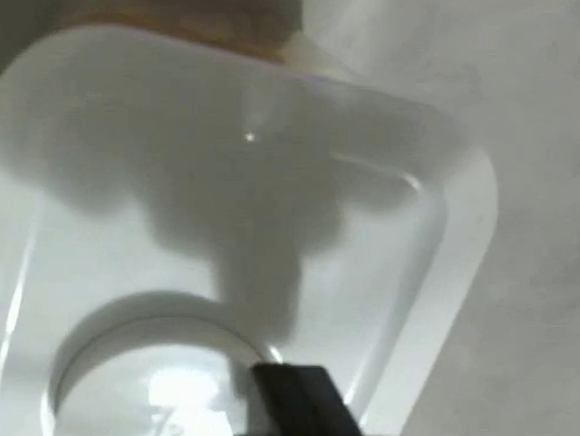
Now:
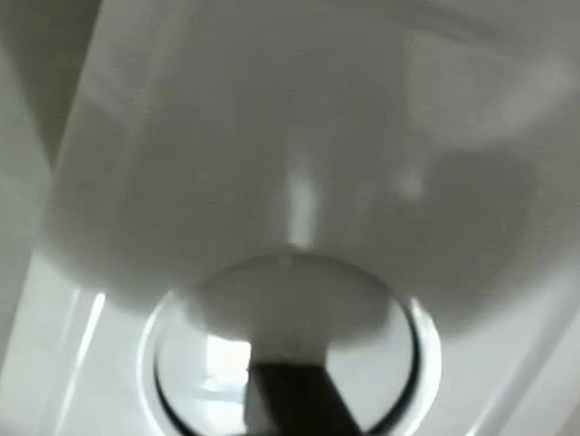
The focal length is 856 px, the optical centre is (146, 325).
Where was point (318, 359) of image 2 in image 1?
moved
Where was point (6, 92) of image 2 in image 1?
out of view
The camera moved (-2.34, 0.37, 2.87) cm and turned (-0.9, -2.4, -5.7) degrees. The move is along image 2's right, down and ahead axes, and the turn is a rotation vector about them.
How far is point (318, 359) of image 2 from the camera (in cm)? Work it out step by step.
Same point in image 1: it moved, so can't triangulate
Depth ≈ 18.2 cm
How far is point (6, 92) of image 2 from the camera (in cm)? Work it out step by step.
Same point in image 1: out of view, so can't triangulate
Depth ≈ 31.1 cm
